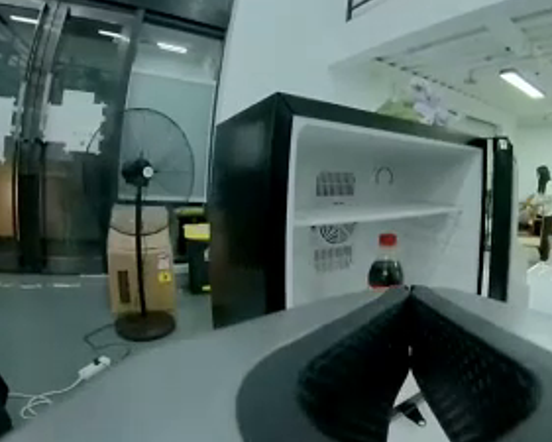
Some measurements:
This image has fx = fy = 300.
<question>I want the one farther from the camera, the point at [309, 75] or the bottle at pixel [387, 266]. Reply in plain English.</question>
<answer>The farther one is the point at [309, 75].</answer>
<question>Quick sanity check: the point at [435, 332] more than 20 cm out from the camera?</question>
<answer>No</answer>
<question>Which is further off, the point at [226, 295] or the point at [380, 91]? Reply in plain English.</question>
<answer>The point at [380, 91] is more distant.</answer>
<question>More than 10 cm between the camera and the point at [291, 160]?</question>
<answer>Yes</answer>
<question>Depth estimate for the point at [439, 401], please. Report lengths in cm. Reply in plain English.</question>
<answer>I'd estimate 9.1 cm.</answer>
